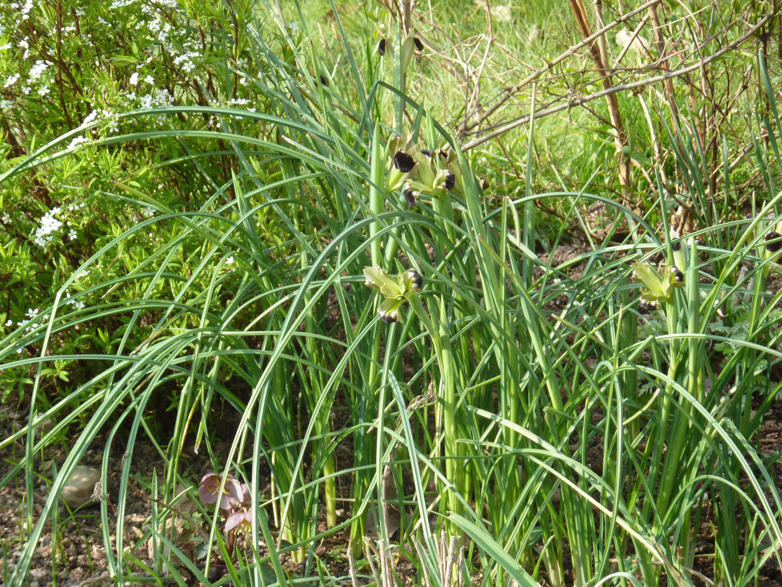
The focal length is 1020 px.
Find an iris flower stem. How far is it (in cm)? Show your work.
Pixel: (445, 394)
Edge pixels: (414, 291), (457, 531)
Span in the image = sqrt((457 - 414)^2 + (531 - 291)^2) = 244 px
Real span: about 25.8 cm
Depth = focal length * real span / span in the image = 1020 * 25.8 / 244 = 107.9 cm
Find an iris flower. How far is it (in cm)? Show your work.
Pixel: (392, 290)
Edge pixels: (364, 284), (419, 291)
Span in the image = sqrt((419 - 364)^2 + (291 - 284)^2) = 55 px
Real span: about 5.3 cm
Depth = focal length * real span / span in the image = 1020 * 5.3 / 55 = 98.3 cm
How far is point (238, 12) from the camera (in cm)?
135.2
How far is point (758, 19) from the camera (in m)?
1.574
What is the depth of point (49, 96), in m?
1.375
